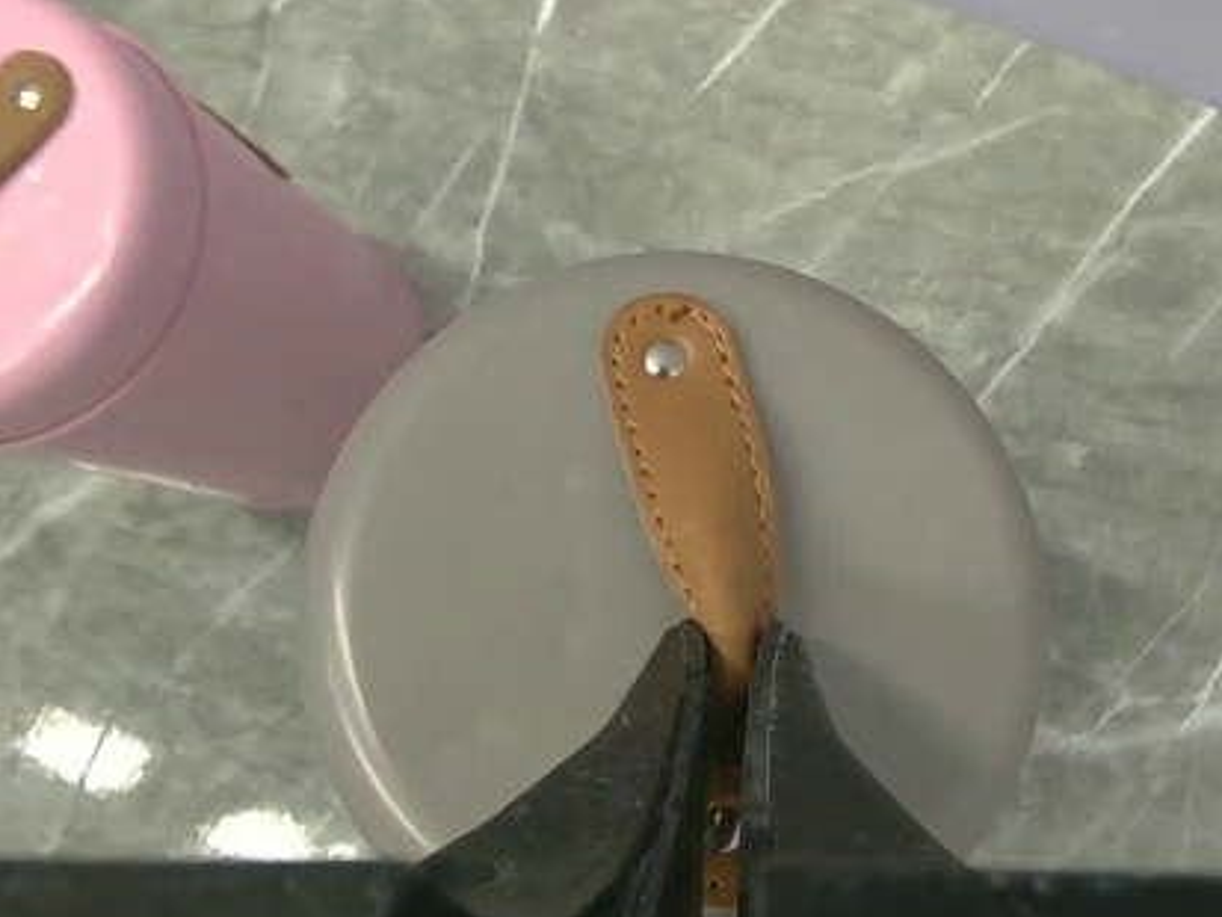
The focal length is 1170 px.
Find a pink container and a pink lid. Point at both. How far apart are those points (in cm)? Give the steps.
Pink container: at (146, 309), depth ≈ 26.1 cm
Pink lid: at (1, 317), depth ≈ 25.2 cm
Gap in the image plane ≈ 2.7 cm
Depth gap = 26.1 - 25.2 = 0.9 cm
Straight-line distance = √(gap in the image plane² + depth gap²) = √(2.7² + 0.9²) = 2.8 cm
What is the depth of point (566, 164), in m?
0.42
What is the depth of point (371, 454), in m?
0.16
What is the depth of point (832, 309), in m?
0.17
